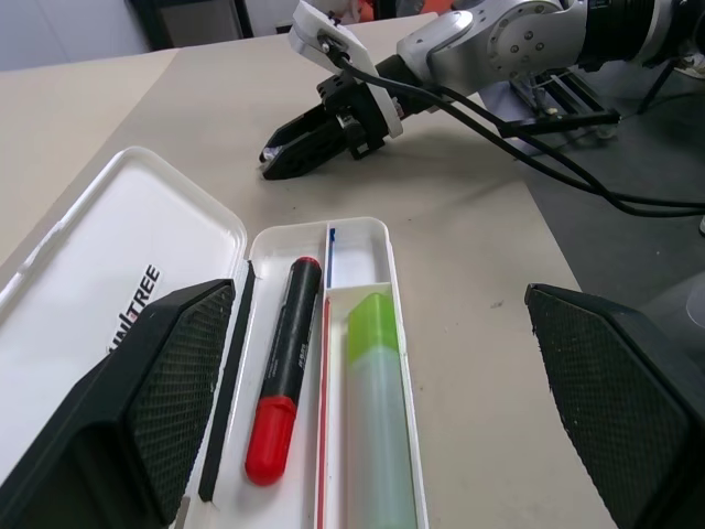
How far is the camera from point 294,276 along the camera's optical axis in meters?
0.248

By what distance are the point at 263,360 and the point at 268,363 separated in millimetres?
17

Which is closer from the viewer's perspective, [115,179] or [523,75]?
[115,179]

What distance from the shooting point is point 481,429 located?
0.191m

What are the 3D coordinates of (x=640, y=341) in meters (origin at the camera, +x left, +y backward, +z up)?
(-0.046, -0.069, -0.012)

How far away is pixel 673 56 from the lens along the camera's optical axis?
0.974ft

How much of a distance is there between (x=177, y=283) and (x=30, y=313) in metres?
0.070

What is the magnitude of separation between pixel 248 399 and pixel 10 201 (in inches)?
12.69

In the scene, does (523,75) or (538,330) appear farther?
(523,75)

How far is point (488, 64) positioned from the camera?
311 mm

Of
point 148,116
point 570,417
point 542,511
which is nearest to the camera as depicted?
point 570,417

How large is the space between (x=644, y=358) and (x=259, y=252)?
9.38 inches

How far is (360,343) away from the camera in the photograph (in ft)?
0.672

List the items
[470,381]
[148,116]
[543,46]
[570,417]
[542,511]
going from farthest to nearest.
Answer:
1. [148,116]
2. [543,46]
3. [470,381]
4. [542,511]
5. [570,417]

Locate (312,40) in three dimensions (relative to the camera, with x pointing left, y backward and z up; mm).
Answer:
(26, -274, 143)

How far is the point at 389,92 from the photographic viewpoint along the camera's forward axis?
310mm

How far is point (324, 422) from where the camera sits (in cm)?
19.4

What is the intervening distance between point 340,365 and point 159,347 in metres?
0.160

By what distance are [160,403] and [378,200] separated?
0.865 feet

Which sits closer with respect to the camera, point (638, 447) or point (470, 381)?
point (638, 447)

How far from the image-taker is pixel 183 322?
0.075m

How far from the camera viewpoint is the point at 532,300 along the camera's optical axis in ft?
0.339

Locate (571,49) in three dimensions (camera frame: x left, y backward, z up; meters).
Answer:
(-0.151, -0.297, 0.150)
